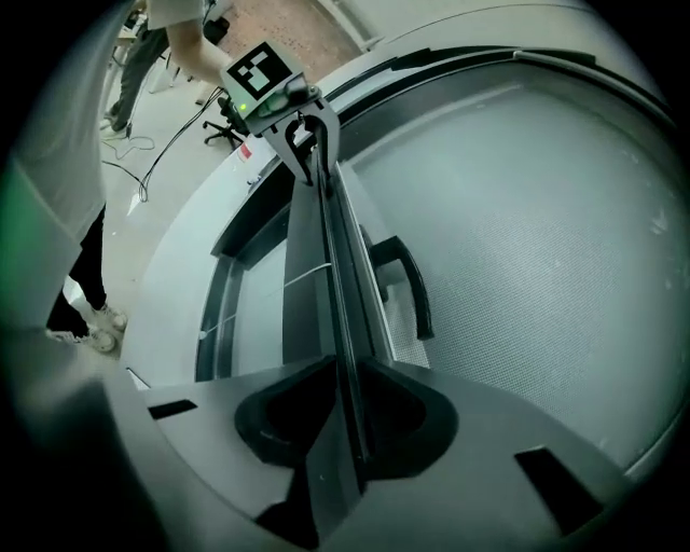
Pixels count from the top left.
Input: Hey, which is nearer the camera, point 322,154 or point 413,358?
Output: point 413,358
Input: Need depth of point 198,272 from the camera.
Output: 59.2 centimetres
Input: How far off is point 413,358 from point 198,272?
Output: 87.5 centimetres
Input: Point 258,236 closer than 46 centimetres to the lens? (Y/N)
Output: N
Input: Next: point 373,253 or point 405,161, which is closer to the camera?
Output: point 373,253
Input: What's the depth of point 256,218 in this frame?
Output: 56.6 centimetres
